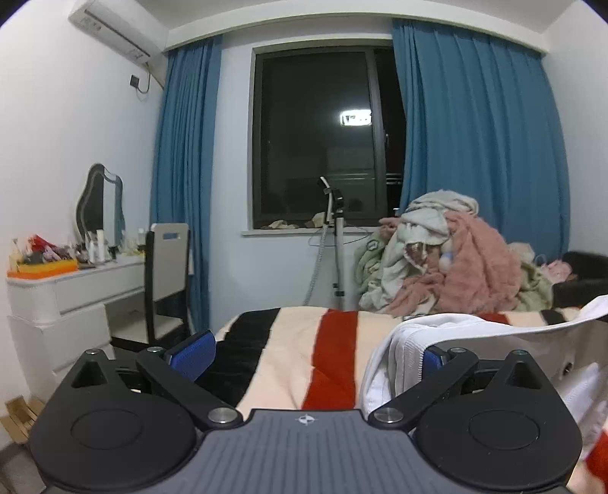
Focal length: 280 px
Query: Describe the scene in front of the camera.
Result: This is a bedroom with a striped cream, black and red cover on the bed and a big heap of clothes or fabric piled at the far side. A white dressing table with a mirror, cluttered with small items, and a chair are on the left, and a dark window hung with blue curtains is at the back. Black and grey gripper parts fill the bottom of the view, with some white fabric beside them on the right.
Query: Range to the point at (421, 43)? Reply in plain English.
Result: The distance from the camera to the point at (421, 43) comes out to 4.6 ft.
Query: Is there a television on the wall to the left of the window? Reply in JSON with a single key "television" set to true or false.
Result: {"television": false}
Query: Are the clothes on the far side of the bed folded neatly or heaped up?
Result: heaped up
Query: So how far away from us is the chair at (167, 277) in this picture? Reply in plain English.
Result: The chair at (167, 277) sits 4.0 ft from the camera.
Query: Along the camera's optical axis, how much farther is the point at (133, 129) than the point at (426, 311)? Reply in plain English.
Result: How much farther the point at (133, 129) is than the point at (426, 311) from the camera: 1.1 ft.
